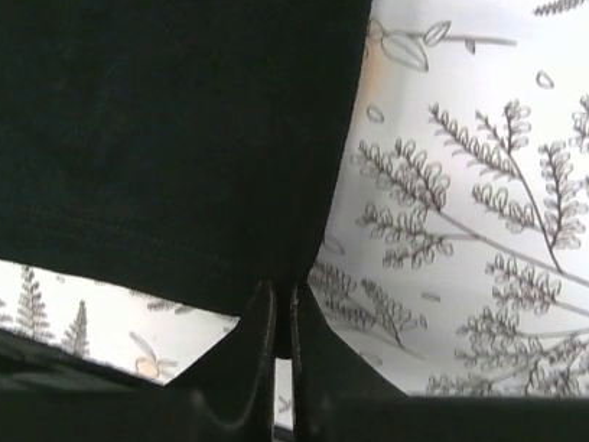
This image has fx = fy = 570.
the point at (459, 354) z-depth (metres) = 0.15
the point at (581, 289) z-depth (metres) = 0.14
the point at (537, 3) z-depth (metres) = 0.12
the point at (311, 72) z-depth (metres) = 0.13
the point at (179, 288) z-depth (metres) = 0.17
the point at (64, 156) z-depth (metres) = 0.16
